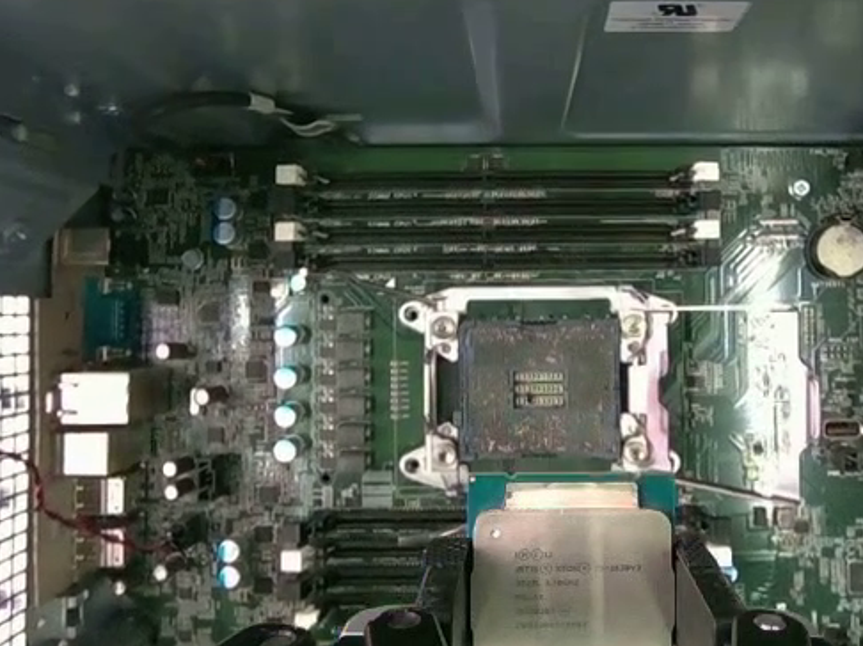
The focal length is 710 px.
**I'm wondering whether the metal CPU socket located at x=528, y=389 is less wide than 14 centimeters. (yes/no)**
Yes

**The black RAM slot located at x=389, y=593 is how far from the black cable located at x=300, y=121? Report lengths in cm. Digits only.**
16.8

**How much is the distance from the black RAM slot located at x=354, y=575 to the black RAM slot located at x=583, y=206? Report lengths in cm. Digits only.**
15.8

